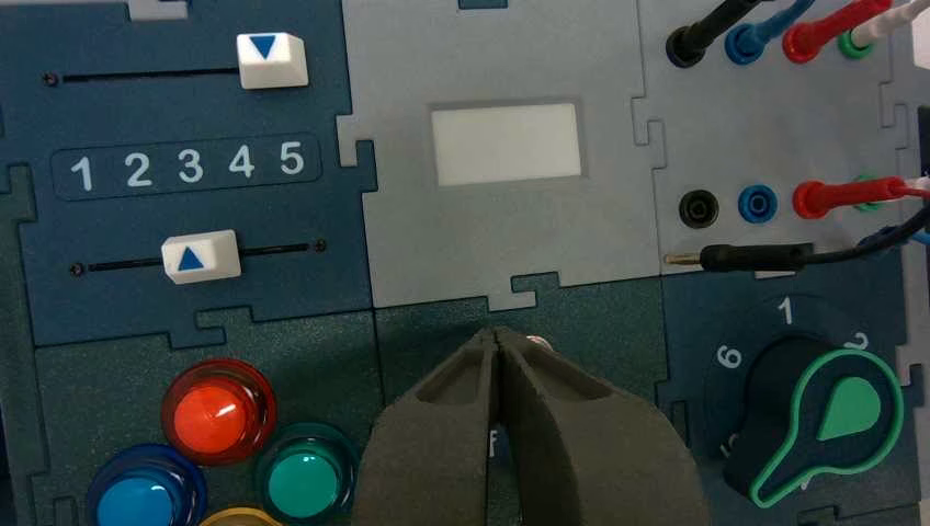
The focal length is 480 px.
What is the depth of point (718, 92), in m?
0.166
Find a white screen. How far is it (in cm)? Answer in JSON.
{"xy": [506, 144], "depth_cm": 15.7}
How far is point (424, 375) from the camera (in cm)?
15.5
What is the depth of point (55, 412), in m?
0.139
